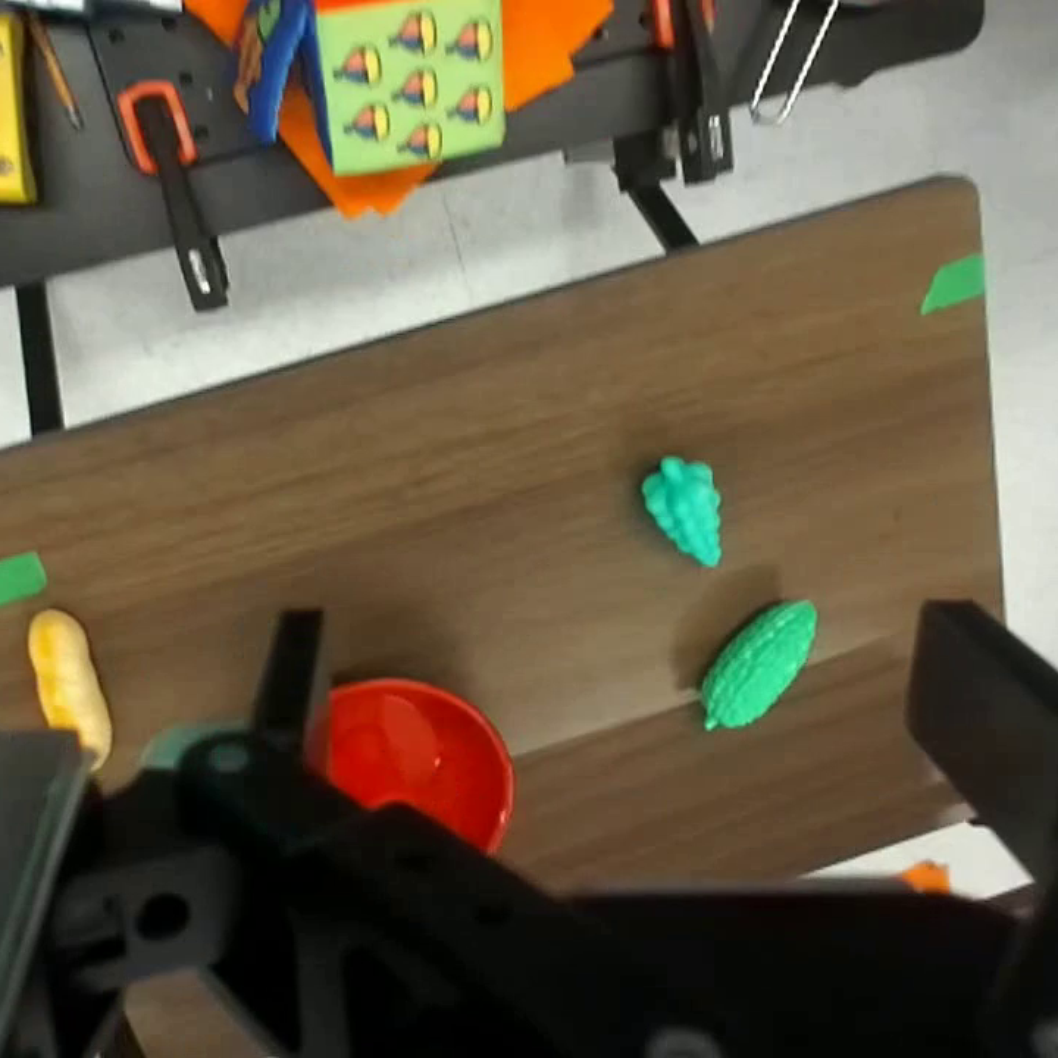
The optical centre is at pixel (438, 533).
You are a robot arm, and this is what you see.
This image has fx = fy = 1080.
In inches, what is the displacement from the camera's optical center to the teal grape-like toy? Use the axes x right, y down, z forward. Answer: (5.6, -0.4, 24.1)
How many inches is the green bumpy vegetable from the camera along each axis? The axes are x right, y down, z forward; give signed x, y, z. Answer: (8.1, 3.3, 26.8)
